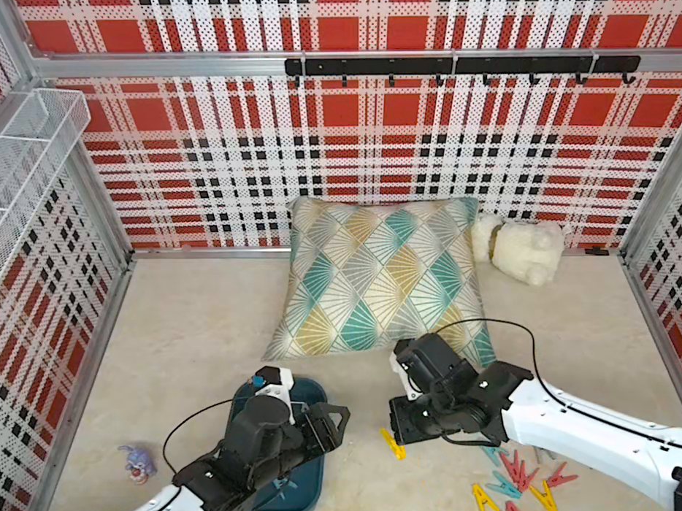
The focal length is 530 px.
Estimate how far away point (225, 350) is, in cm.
107.3
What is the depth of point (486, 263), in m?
1.197
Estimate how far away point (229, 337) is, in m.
1.089
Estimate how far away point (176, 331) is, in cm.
110.3
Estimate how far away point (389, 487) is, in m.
0.889
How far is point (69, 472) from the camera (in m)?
0.908
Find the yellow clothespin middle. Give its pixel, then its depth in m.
(483, 502), 0.858 m
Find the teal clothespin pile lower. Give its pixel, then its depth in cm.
(502, 485), 88.1 cm
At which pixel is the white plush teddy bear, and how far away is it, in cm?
(518, 253), 113.0 cm
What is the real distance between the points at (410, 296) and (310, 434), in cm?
33.0
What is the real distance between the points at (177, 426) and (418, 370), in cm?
33.7
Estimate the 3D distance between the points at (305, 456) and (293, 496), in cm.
17.5
